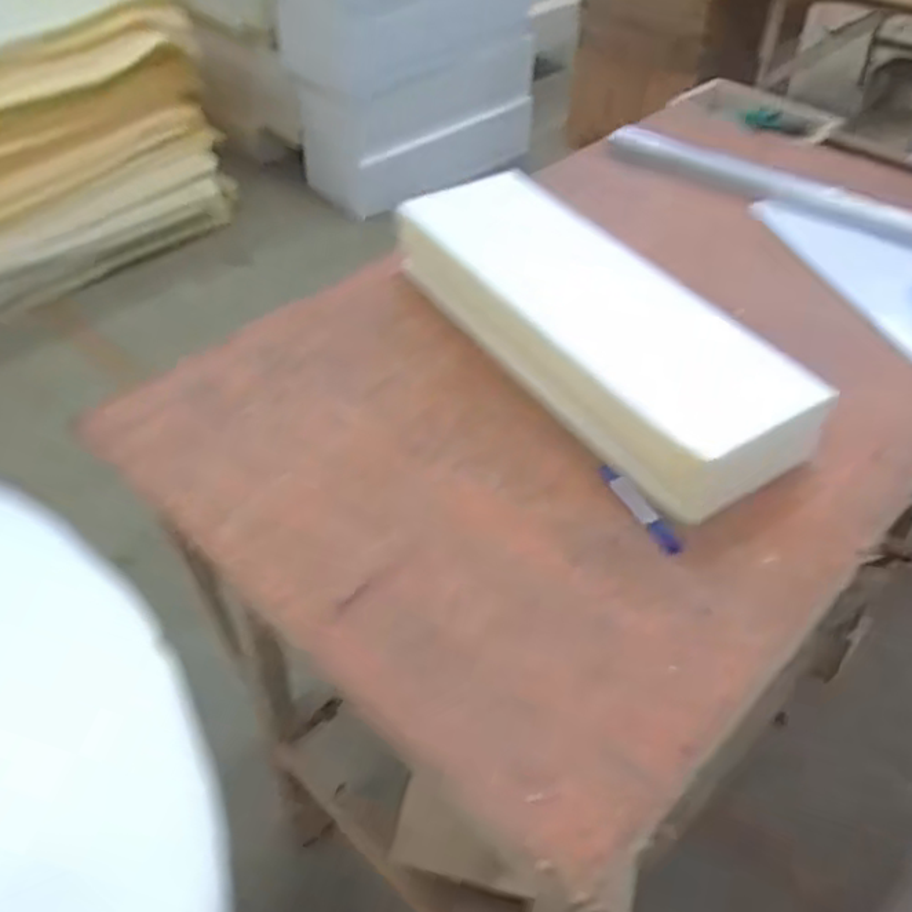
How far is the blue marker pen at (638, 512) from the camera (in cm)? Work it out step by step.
Edge pixels: (603, 464), (679, 553)
True span across the view ≈ 11.8 cm
Span in pixels = √((679 − 603)² + (553 − 464)²) = 117 px
Focal length ≈ 850 px
Distance from the camera = focal length × true span / span in pixels = 850 × 11.8 / 117 = 85.7 cm
